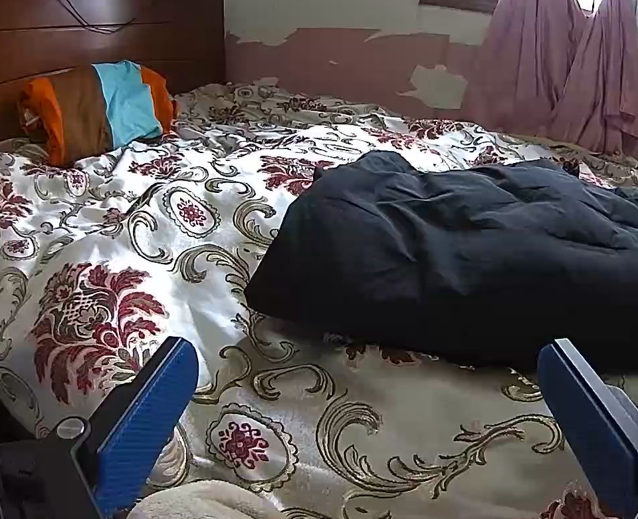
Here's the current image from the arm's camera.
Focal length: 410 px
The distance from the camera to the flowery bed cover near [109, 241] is 16 inches.
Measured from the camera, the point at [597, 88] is 44 inches away.
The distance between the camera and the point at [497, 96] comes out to 51 inches.
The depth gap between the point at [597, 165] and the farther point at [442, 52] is 13 inches.
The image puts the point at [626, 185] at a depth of 37 inches.
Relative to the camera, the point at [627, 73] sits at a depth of 41 inches.
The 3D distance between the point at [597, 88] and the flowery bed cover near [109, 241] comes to 59 inches.
